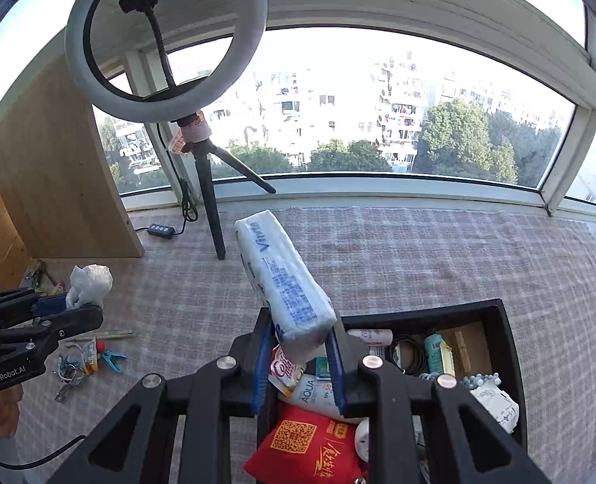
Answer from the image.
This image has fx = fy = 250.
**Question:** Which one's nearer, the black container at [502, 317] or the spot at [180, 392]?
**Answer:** the spot at [180, 392]

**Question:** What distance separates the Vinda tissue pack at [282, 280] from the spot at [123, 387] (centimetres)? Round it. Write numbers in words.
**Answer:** thirty-five centimetres

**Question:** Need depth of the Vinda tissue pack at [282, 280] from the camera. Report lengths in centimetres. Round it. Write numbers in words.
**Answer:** ten centimetres

